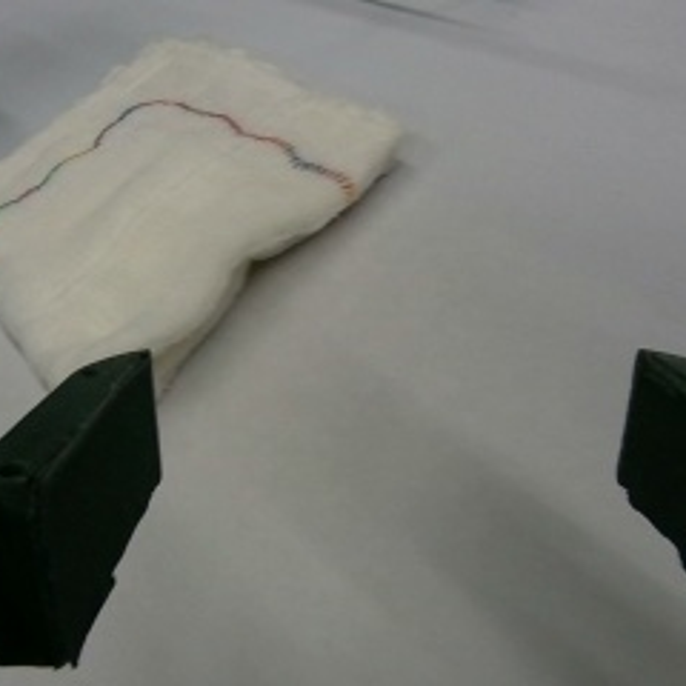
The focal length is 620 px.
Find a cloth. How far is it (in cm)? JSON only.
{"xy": [104, 232], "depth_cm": 20.0}
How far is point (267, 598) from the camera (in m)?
0.14
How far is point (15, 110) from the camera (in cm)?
29.8
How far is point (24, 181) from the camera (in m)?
0.23
